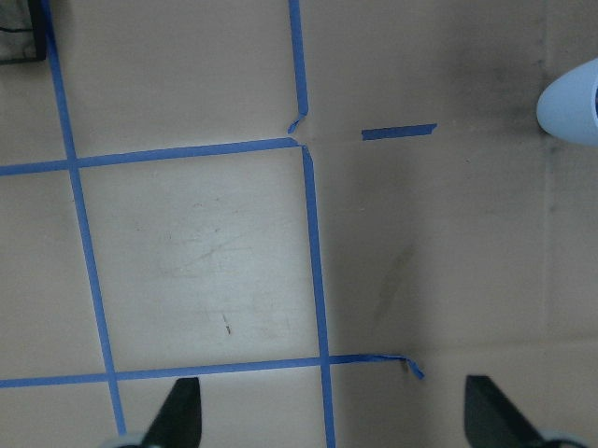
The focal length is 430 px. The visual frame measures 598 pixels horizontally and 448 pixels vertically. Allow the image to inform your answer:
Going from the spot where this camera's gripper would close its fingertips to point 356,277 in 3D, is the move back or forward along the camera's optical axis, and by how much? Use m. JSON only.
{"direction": "forward", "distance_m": 0.300}

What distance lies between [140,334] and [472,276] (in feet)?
1.199

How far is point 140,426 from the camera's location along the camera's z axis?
50.0cm

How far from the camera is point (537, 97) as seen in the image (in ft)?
1.384

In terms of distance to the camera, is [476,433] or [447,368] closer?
[476,433]

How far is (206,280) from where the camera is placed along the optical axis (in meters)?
0.465

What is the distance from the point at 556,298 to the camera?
0.459 m

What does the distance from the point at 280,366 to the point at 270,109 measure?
0.910 feet

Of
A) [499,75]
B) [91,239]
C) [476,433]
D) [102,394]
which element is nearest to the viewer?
[476,433]

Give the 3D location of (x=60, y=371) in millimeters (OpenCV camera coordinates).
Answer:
(-275, 169, 489)

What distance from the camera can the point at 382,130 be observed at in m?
0.431

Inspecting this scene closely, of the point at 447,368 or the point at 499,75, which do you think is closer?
the point at 499,75

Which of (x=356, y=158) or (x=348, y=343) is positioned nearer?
(x=356, y=158)

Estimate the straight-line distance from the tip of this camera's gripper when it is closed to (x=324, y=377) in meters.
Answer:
0.342

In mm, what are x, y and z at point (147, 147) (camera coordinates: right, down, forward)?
(-158, -78, 440)

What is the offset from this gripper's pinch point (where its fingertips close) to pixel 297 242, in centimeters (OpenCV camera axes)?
(-1.8, -3.9, 29.4)

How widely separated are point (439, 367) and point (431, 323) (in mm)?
53

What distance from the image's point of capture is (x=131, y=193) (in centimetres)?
44.9

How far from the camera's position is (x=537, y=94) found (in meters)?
0.421

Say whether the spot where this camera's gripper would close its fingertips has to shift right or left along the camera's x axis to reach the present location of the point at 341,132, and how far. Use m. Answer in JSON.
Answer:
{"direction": "right", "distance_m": 0.027}

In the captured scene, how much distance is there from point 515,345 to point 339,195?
0.254 m

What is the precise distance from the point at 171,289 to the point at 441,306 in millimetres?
291

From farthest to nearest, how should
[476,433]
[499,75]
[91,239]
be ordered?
[91,239]
[499,75]
[476,433]

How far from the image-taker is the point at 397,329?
1.542ft

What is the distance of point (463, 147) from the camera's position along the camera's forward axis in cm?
43.2

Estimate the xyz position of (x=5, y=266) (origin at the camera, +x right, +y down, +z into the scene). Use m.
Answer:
(-0.323, 0.047, 0.466)

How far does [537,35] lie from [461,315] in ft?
0.952
